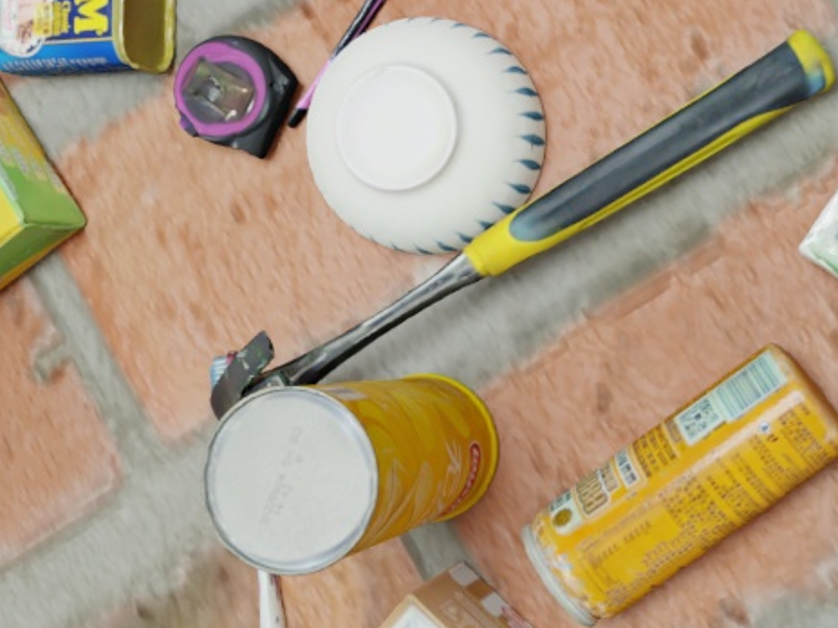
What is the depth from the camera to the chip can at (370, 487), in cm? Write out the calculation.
Edges: (205, 506), (490, 412)
Physical span across the line of sight ~ 12.7 cm
Span in the image = sqrt((490 - 205)**2 + (506 - 412)**2) = 300 px
Focal length ~ 1660 px
Distance = focal length * physical span / span in the image = 1660 * 12.7 / 300 = 70.3 cm
